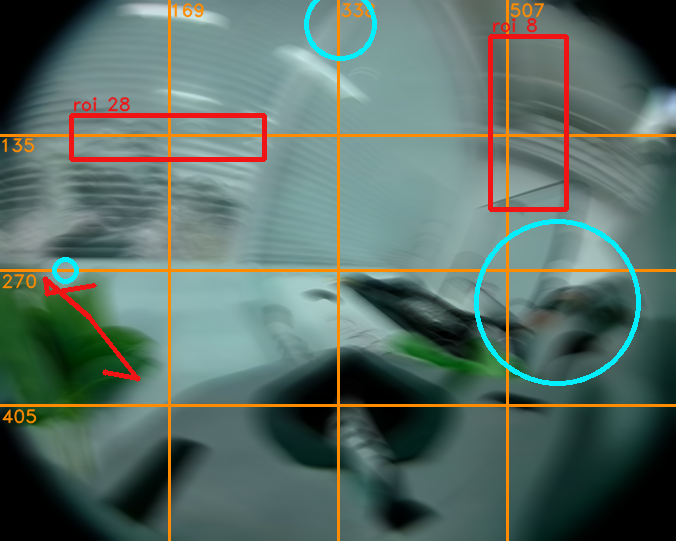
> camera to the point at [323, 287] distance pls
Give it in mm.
202 millimetres
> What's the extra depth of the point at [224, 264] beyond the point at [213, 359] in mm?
183 millimetres
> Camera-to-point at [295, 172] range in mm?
364 millimetres
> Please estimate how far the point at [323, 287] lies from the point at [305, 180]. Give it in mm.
333 millimetres
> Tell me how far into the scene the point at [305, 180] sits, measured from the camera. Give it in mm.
391 millimetres
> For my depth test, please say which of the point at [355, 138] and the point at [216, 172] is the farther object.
The point at [355, 138]
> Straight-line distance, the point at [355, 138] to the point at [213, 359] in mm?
597 millimetres
